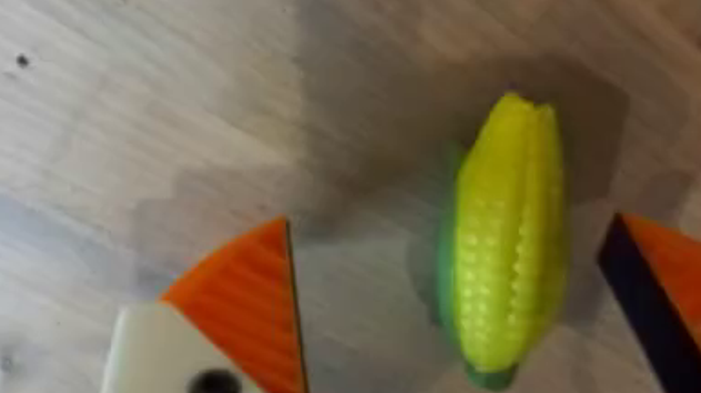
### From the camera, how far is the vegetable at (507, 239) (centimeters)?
That's 18.5 cm.

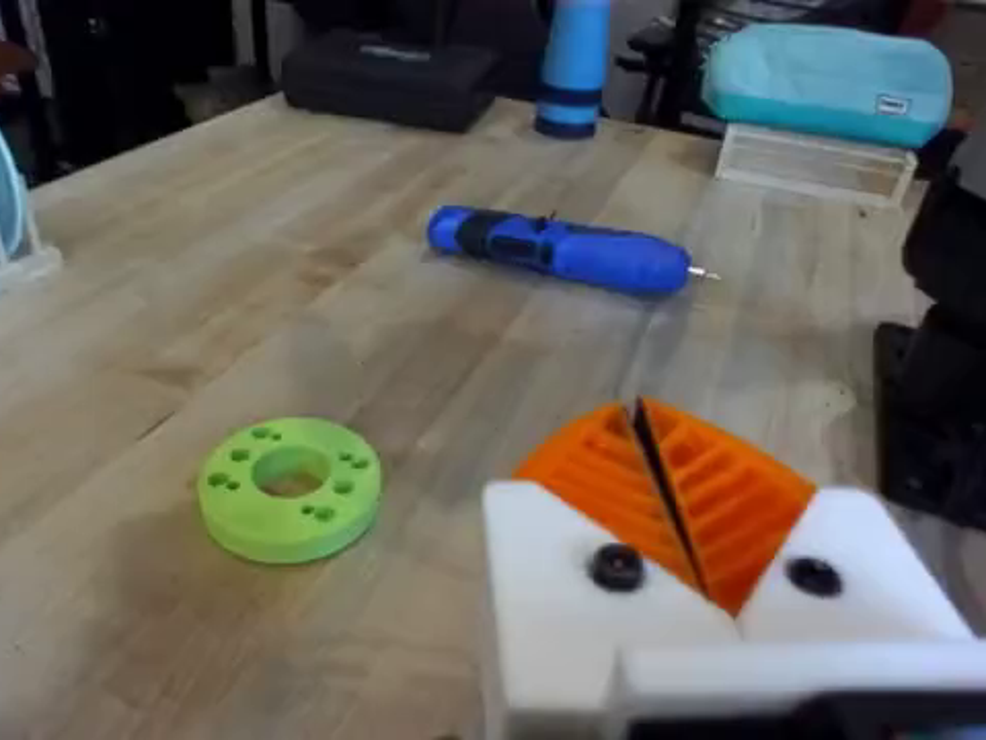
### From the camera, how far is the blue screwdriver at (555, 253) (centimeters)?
That's 57.2 cm.

